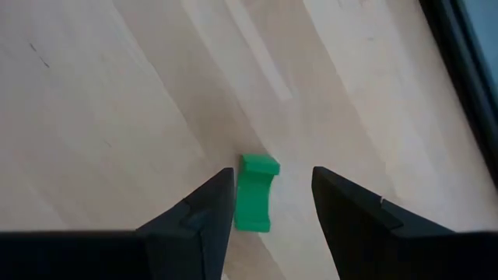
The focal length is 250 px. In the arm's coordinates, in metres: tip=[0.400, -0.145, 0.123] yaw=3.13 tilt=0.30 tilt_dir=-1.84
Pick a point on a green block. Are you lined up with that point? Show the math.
Green block: pixel (260, 166)
Going straight down, the gripper lands at: (248, 152)
Offset right in the image ≈ 0.008 m
Offset up in the image ≈ -0.010 m
Image right, in the arm's axes = (cos(yaw), sin(yaw)) = (cos(3.13), sin(3.13)) = (-1.000, 0.012)
Image up, in the arm's axes = (-sin(yaw), cos(yaw)) = (-0.012, -1.000)
Move = offset right × image right + offset up × image up = 0.008 × (-1.000, 0.012) + (-0.010) × (-0.012, -1.000) = (-0.008, 0.010) m
Target = tip + move = (0.400, -0.145) + (-0.008, 0.010) = (0.392, -0.135) m
Length of the move = √((-0.008)² + 0.010²) = 0.013 m
Lined up (within 0.02 m)? 0.013 < 0.02, so yes
